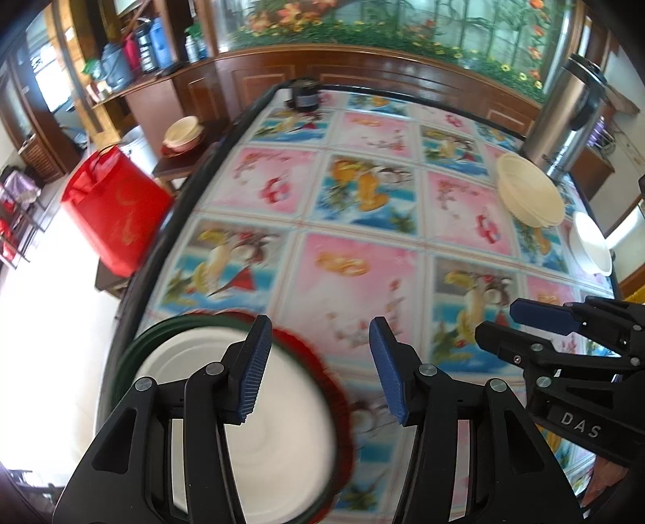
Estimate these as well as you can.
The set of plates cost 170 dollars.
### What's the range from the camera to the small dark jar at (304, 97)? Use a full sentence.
The estimated depth of the small dark jar at (304, 97) from the camera is 15.1 inches.

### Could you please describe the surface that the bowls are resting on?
They are on a table with a colourful cover of patterned squares in pink and blue.

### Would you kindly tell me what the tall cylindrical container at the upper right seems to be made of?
It seems to be made of shiny metal, with some dark parts.

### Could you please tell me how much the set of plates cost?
The set of plates cost 170 dollars.

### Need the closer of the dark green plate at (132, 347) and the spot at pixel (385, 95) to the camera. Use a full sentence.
In the comparison between the dark green plate at (132, 347) and the spot at pixel (385, 95), the closer to the camera is the dark green plate at (132, 347).

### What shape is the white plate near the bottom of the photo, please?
The white plate is round.

